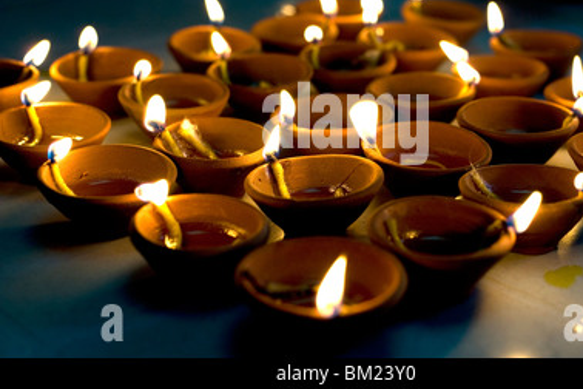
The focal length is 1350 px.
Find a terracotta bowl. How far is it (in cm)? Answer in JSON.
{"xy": [310, 270], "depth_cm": 53.2}
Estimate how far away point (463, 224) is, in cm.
55.3
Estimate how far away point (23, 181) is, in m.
0.634
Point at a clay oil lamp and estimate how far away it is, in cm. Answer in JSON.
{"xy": [446, 241], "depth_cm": 55.2}
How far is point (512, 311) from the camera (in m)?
0.538
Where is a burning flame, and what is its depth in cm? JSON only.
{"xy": [332, 289], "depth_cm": 49.3}
